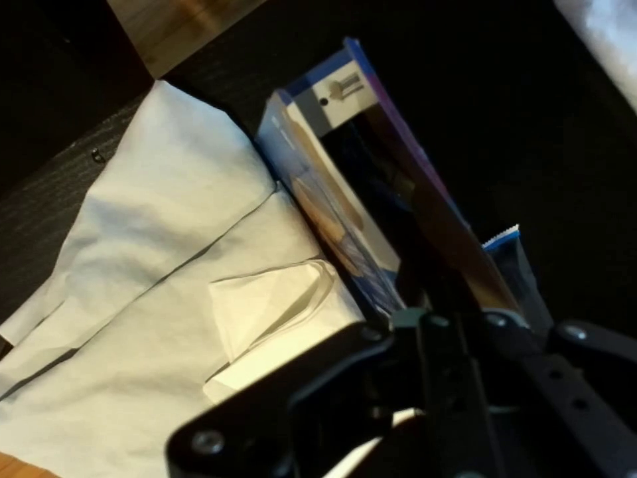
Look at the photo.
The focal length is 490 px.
Does the gap between the lens and the surface at x=608, y=454 exceed 3.7 centimetres? yes
What distance is the surface at x=156, y=381 from the camera at? No need to be exact. Don't use digits. thirty-two centimetres
Range to the surface at x=113, y=388? No need to be exact. Don't use digits. thirty-two centimetres
Checking: how far is the surface at x=521, y=258 from my camera right now? No need to be exact. Don't use digits. thirty-four centimetres
Camera-to-surface at x=123, y=375 range? No need to be exact. Don't use digits. thirty-two centimetres
